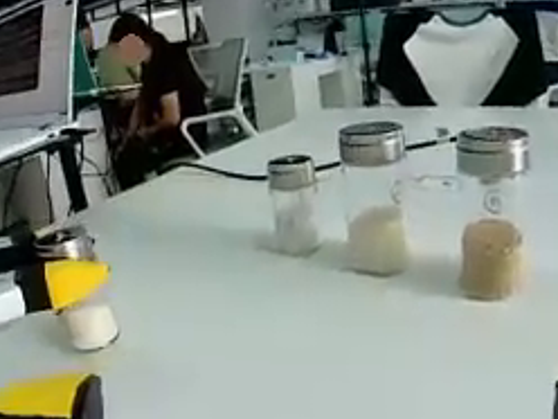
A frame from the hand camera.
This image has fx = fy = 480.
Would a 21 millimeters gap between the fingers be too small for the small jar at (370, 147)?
yes

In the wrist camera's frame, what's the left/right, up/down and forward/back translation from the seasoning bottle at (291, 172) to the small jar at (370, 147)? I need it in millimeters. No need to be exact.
right: 65 millimeters, up: 20 millimeters and back: 60 millimeters

